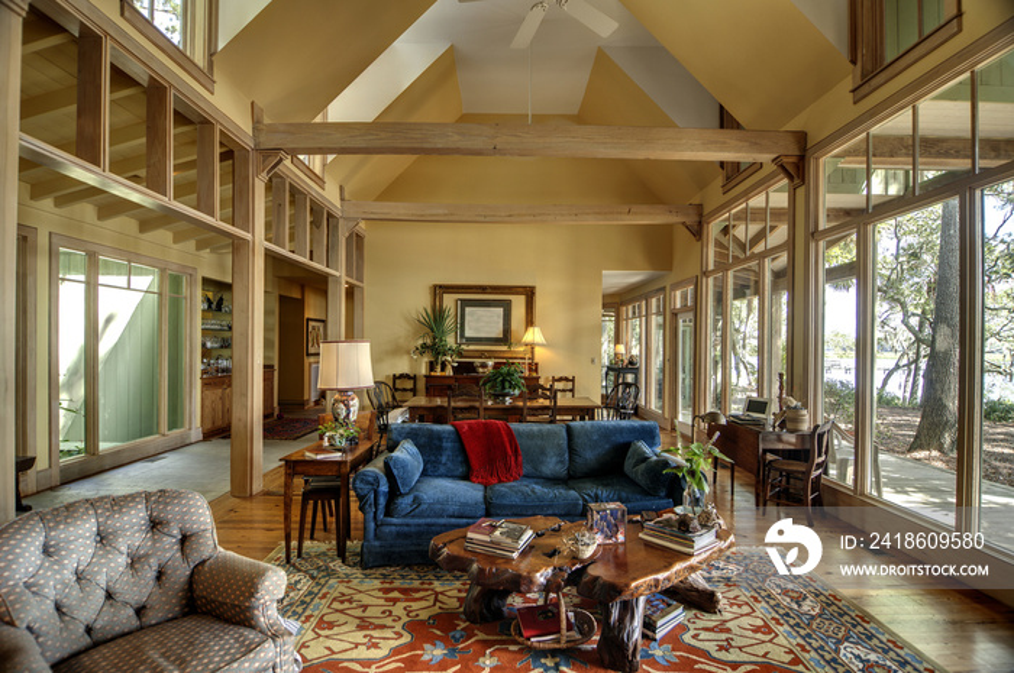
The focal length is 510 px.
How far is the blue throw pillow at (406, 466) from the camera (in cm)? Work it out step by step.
Endpoints: (390, 482), (420, 452)
Physical size ~ 28.3 cm
Apparent size = sqrt((420 - 390)**2 + (482 - 452)**2) = 42 px
Distance from the camera = focal length * physical size / apparent size = 510 * 28.3 / 42 = 343.6 cm
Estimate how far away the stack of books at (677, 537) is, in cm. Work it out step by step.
Endpoints: (643, 526), (715, 543)
Physical size ~ 37.2 cm
Apparent size = sqrt((715 - 643)**2 + (543 - 526)**2) = 74 px
Distance from the camera = focal length * physical size / apparent size = 510 * 37.2 / 74 = 256.4 cm
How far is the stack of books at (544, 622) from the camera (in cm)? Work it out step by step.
Endpoints: (517, 621), (575, 622)
Physical size ~ 28.9 cm
Apparent size = sqrt((575 - 517)**2 + (622 - 621)**2) = 58 px
Distance from the camera = focal length * physical size / apparent size = 510 * 28.9 / 58 = 254.1 cm
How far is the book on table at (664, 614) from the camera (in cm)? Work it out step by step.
Endpoints: (659, 593), (659, 640)
Physical size ~ 24.1 cm
Apparent size = 640 - 593 = 47 px
Distance from the camera = focal length * physical size / apparent size = 510 * 24.1 / 47 = 261.5 cm
